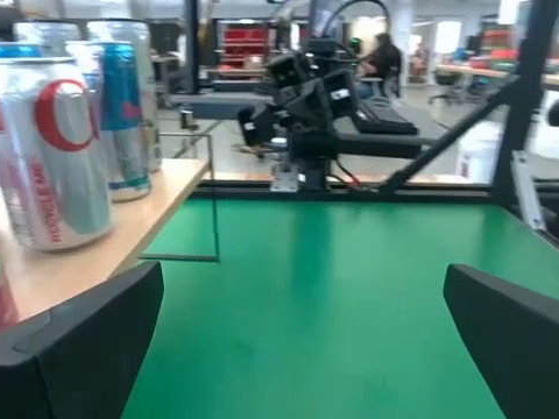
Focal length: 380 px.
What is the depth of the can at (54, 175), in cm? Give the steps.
True size ≈ 12.1 cm
Endpoints: (20, 58), (75, 246)
Size in the image = √((75 − 20)² + (246 − 58)²) = 196 px
Depth = focal length × true size ÷ size in the image = 380 × 12.1 ÷ 196 = 23.5 cm
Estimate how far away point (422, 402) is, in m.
0.317
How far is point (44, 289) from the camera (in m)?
0.216
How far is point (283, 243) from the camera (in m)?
0.568
